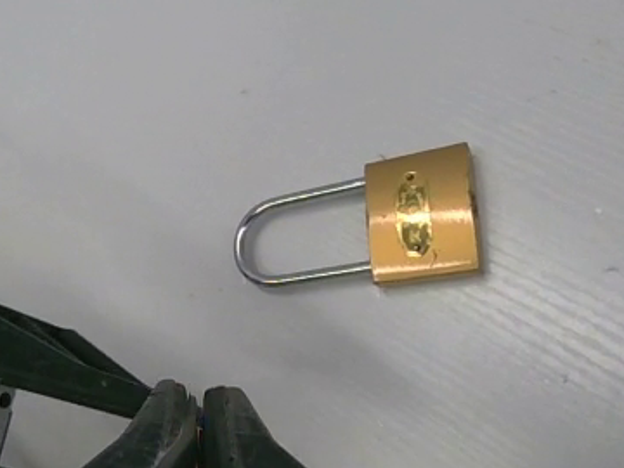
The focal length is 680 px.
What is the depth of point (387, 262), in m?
0.293
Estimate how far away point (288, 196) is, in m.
0.333
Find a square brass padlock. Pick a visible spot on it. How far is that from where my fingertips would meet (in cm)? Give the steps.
Where the fingertips would meet: at (200, 396), depth ~ 14.9 cm
Square brass padlock: at (422, 236), depth ~ 28.6 cm
Ahead = object depth - fingertip depth = 28.6 - 14.9 = 13.7 cm
Right of the fingertips ~ 9.1 cm
Down from the fingertips ~ -5.0 cm
Distance = sqrt(ahead**2 + right**2 + down**2) = sqrt(13.7**2 + 9.1**2 + (-5.0)**2) = 17.2 cm
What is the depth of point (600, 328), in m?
0.260
